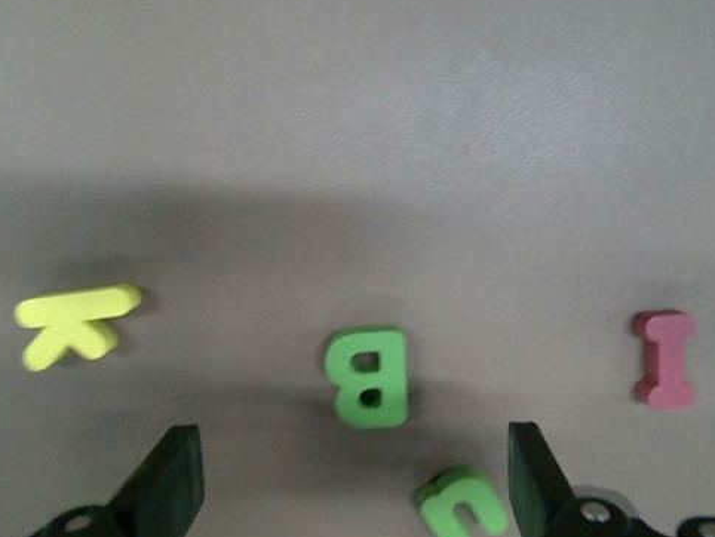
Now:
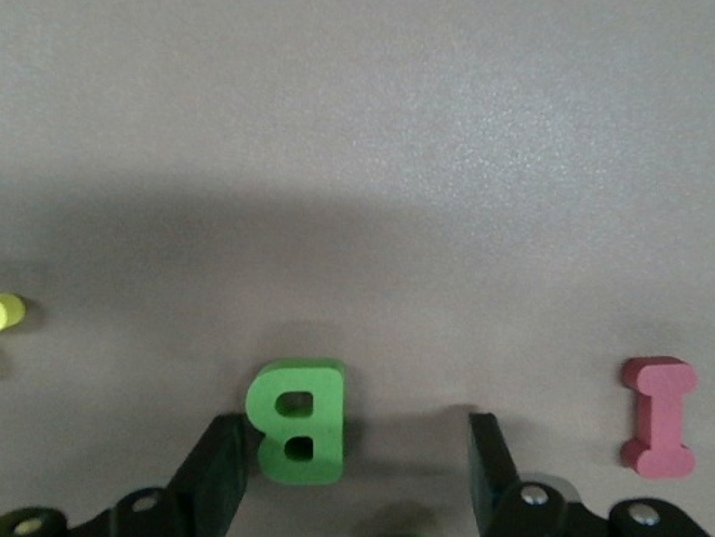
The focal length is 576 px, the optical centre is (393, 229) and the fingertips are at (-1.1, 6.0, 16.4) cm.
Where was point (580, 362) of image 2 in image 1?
[597, 318]
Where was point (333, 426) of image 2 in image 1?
[397, 379]
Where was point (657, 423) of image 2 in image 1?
[664, 364]
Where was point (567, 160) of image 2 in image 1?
[580, 150]
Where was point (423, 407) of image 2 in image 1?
[470, 361]
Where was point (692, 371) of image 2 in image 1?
[691, 320]
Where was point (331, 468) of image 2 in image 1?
[397, 412]
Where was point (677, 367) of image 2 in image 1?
[679, 317]
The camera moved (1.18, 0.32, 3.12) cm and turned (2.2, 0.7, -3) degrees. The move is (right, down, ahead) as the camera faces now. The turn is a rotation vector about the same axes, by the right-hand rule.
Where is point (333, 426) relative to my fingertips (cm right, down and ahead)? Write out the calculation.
Same point in image 1: (397, 379)
Lens distortion: small
Corrected for the turn = (397, 379) rotated by (-2.2, -0.7, 3) degrees = (381, 403)
Shift in x = 381 - 333 = 48 px
Pixels from centre = 381 - 393 = -12 px
Depth = (focal length * move right - pixels from centre * move ahead) / shift = (576 * 1.18 - (-12) * 3.12) / 48 = (679.68 - (-37.44)) / 48 = 717.12 / 48 = 14.9 cm
Right of the camera = (x - centre x) * depth / focal length = (333 - 393) * 14.9 / 576 = -1.6 cm
Down from the camera = (y - centre y) * depth / focal length = (426 - 229) * 14.9 / 576 = 5.1 cm
From the fingertips = (right, down, depth) - fingertips = (-1.6, 5.1, 14.9) - (-1.1, 6.0, 16.4) = (-0.5, -0.9, -1.5) cm
Would the fingertips close on that exact spot? maybe
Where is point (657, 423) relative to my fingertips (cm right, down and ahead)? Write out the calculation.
Same point in image 1: (664, 364)
Lens distortion: small
Corrected for the turn = (664, 364) rotated by (-2.2, -0.7, 3) degrees = (650, 401)
Shift in y = 401 - 423 = -22 px
Pixels from centre = 401 - 229 = 172 px
Depth = (focal length * move down - pixels from centre * move ahead) / shift = (576 * 0.32 - 172 * 3.12) / (-22) = (184.32 - 536.64) / (-22) = -352.32 / (-22) = 16.0 cm
Right of the camera = (x - centre x) * depth / focal length = (657 - 393) * 16.0 / 576 = 7.3 cm
Down from the camera = (y - centre y) * depth / focal length = (423 - 229) * 16.0 / 576 = 5.4 cm
From the fingertips = (right, down, depth) - fingertips = (7.3, 5.4, 16.0) - (-1.1, 6.0, 16.4) = (8.4, -0.6, -0.4) cm
Would the fingertips close on that exact spot? no
